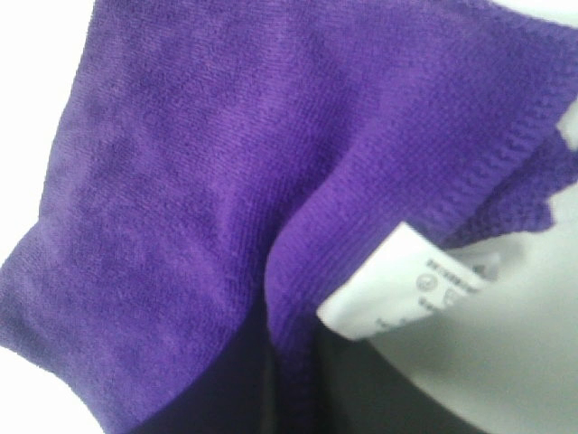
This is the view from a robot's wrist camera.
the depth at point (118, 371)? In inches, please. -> 5.8 in
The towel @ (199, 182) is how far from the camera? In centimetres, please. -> 13.5 cm
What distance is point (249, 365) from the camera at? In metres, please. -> 0.079 m
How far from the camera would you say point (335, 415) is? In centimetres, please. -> 6.7 cm
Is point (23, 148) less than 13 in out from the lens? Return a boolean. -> true
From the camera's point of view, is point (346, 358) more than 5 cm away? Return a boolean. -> true
